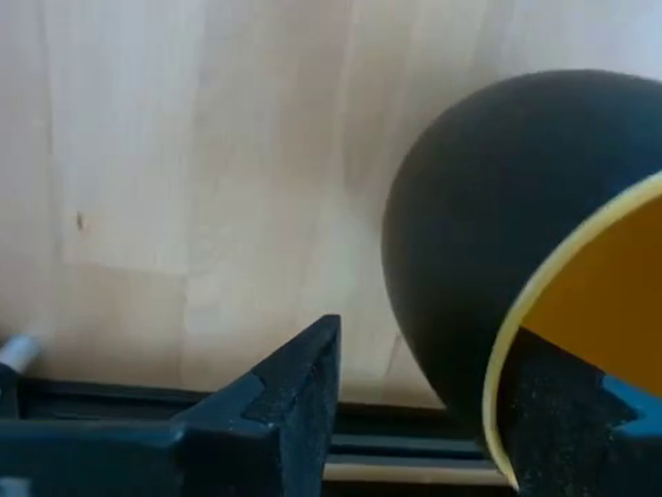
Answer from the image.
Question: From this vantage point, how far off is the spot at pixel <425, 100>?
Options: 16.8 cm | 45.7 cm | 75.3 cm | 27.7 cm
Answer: 16.8 cm

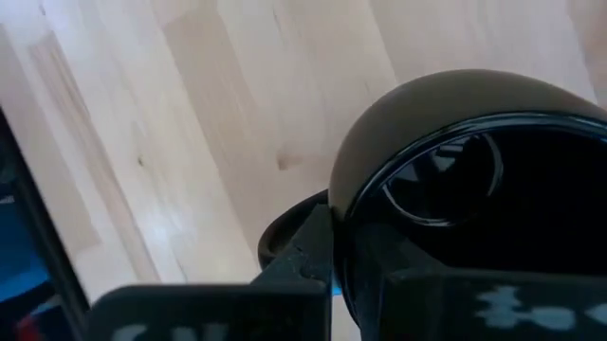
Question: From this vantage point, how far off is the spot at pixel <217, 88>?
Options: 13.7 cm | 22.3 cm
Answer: 22.3 cm

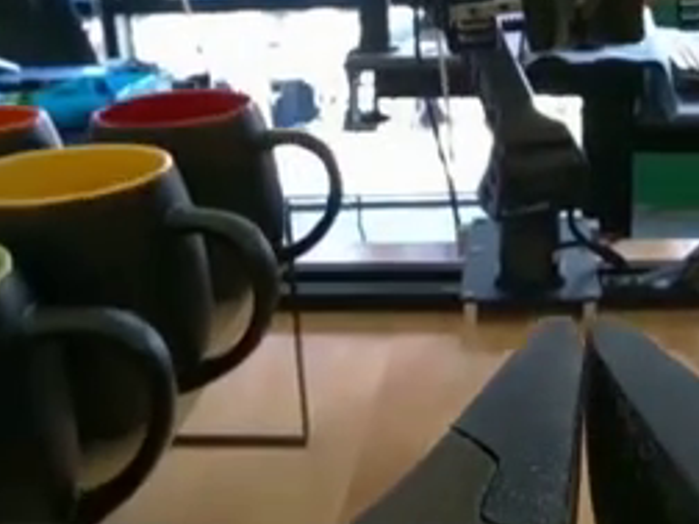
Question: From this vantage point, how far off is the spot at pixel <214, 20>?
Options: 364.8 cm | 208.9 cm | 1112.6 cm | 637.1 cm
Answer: 364.8 cm

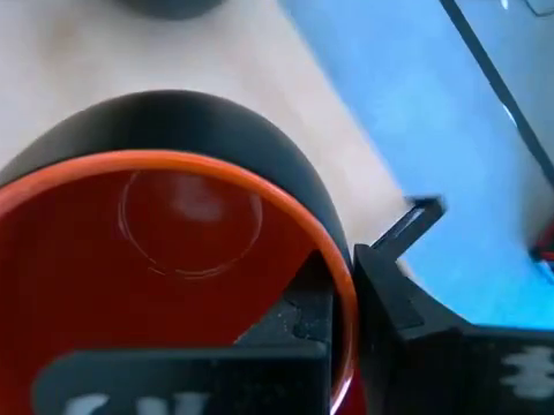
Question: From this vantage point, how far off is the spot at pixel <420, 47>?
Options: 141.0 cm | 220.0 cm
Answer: 141.0 cm

